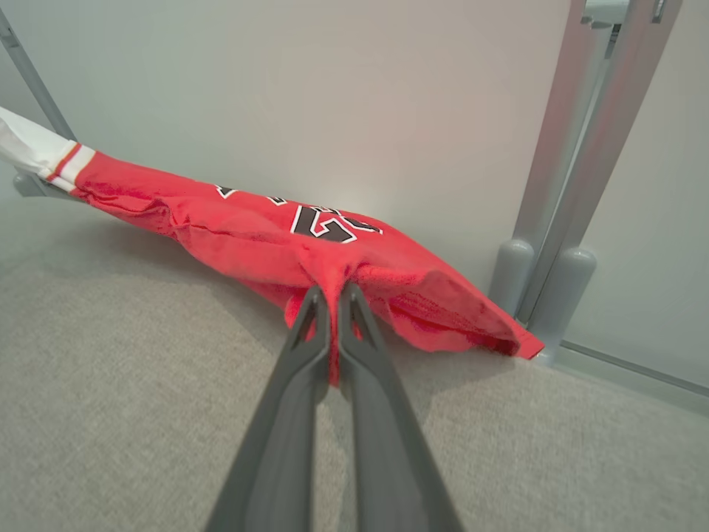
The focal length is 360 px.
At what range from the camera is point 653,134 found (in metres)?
0.325

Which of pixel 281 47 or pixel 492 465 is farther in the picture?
pixel 281 47

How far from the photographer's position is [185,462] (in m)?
0.181

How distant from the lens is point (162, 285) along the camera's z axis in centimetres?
29.9

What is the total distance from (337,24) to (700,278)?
445mm

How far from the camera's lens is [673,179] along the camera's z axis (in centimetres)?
33.8

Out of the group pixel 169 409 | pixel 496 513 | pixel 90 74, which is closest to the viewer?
pixel 496 513

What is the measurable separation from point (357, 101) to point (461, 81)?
115 millimetres

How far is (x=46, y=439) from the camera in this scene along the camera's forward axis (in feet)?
0.616

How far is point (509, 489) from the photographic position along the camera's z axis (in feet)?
0.594

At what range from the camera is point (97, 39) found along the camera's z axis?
1.761 ft

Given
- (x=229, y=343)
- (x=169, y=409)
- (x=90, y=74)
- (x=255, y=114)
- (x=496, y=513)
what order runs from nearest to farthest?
(x=496, y=513)
(x=169, y=409)
(x=229, y=343)
(x=255, y=114)
(x=90, y=74)

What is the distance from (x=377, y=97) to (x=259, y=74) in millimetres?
163

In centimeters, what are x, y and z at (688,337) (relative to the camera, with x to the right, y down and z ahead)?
(36.4, 7.8, 41.8)

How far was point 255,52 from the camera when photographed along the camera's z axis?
432 mm

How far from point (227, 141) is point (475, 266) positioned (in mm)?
403

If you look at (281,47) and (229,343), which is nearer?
(229,343)

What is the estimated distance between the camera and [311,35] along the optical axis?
392mm

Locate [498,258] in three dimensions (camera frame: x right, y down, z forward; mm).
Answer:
(174, -10, 458)

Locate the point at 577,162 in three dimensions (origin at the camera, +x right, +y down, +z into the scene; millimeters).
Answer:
(211, -99, 362)

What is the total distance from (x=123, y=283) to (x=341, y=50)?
323mm

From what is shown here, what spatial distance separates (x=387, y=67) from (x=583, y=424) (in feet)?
1.152
